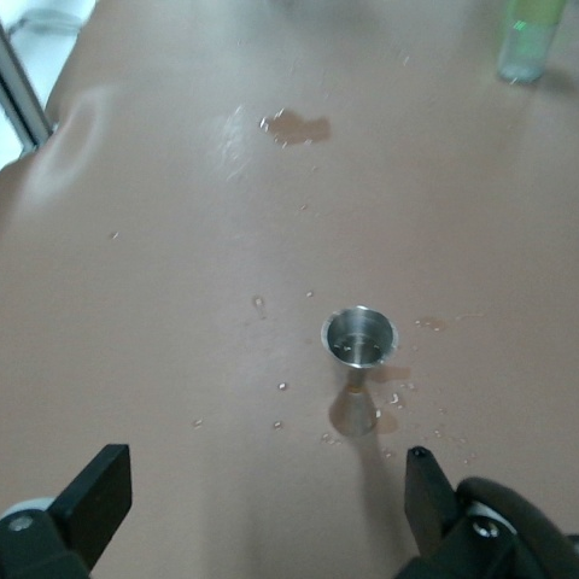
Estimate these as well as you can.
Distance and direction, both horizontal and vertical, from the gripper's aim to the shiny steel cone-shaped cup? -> right 2.1 inches, then up 0.7 inches
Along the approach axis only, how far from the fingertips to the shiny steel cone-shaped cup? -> 6.6 inches
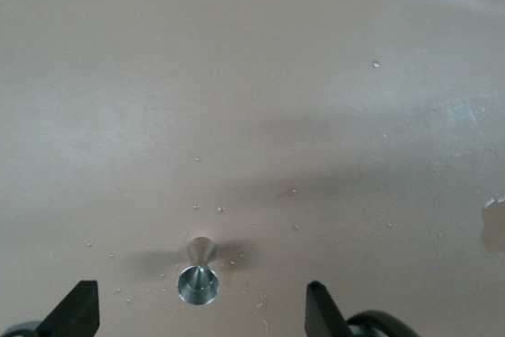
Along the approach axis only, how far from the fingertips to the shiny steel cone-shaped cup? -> 9.5 inches
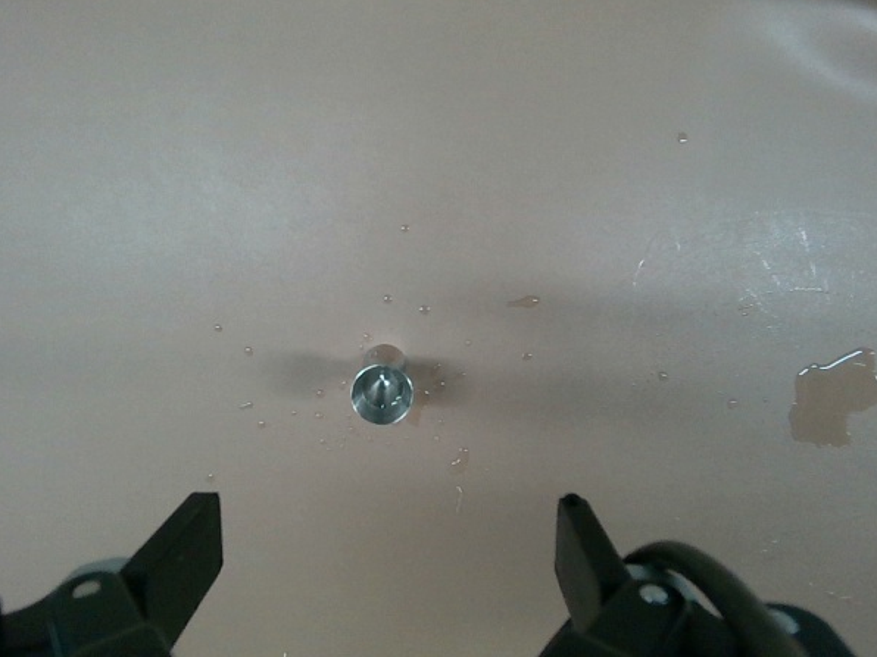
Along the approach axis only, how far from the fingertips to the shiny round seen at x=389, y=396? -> 11.3 inches
